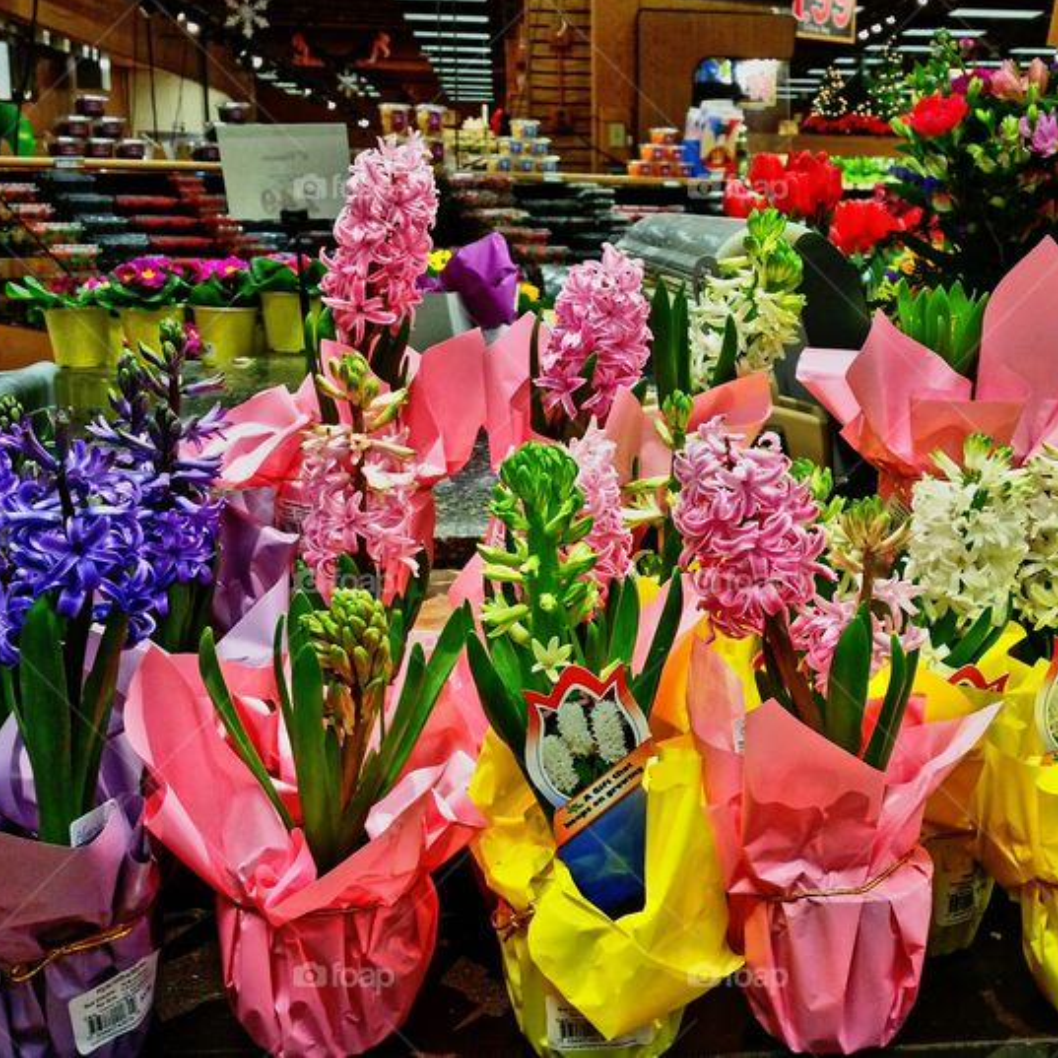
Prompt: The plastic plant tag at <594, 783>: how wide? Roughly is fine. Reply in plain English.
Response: Somewhere near 6 centimetres.

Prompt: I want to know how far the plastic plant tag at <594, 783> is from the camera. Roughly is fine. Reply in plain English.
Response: It's about 95 centimetres away.

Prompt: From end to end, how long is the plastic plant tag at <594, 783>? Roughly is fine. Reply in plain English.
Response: Roughly 14 centimetres at its longest.

